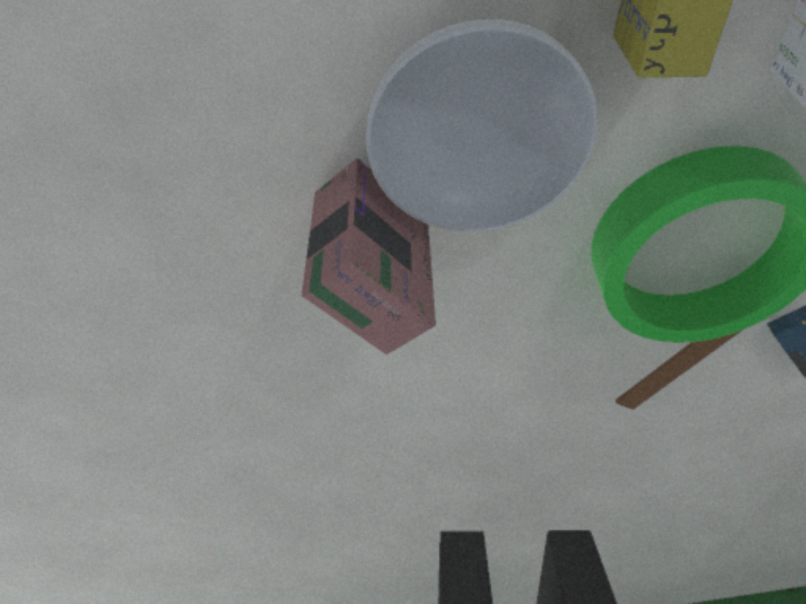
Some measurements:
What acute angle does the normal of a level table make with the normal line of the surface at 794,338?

Approx. 0°.

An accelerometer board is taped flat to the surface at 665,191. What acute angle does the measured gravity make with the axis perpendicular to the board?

Approx. 90°.

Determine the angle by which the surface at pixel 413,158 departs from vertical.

Approx. 57°.

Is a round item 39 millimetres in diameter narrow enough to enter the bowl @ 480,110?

Yes.

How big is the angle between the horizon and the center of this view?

Approx. 45°.

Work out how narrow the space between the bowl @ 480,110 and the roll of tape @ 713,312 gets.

Approx. 37 millimetres.

